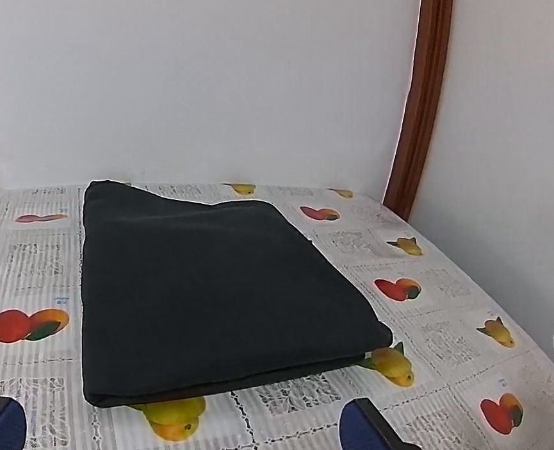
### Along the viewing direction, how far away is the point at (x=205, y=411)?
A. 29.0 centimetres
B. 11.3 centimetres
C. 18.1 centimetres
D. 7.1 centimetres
A. 29.0 centimetres

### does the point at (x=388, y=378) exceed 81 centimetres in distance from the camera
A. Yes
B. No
B. No

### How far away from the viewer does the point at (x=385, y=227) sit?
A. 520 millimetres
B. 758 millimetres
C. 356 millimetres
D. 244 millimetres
B. 758 millimetres

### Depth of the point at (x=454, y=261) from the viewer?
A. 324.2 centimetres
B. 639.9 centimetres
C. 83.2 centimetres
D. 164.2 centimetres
C. 83.2 centimetres

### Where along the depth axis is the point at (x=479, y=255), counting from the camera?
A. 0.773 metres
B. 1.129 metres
A. 0.773 metres

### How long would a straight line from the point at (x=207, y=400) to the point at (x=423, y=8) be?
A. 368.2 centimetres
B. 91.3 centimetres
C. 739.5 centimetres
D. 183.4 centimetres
B. 91.3 centimetres

